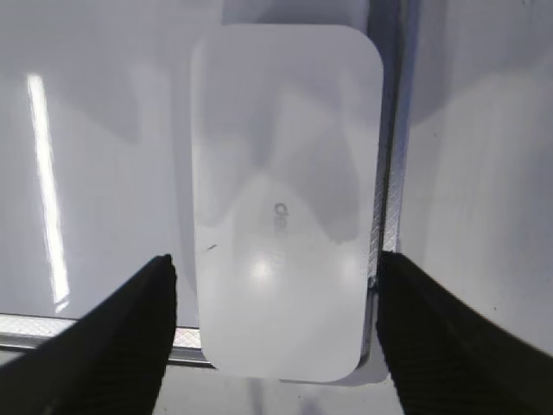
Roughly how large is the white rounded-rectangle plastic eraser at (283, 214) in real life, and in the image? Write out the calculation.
Real span ≈ 12.7 cm
Opposite edges: (279, 378), (288, 25)
Apparent span = √((288 − 279)² + (378 − 25)²) = 353 px
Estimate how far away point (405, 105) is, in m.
0.167
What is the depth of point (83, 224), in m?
0.195
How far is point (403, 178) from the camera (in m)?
0.176
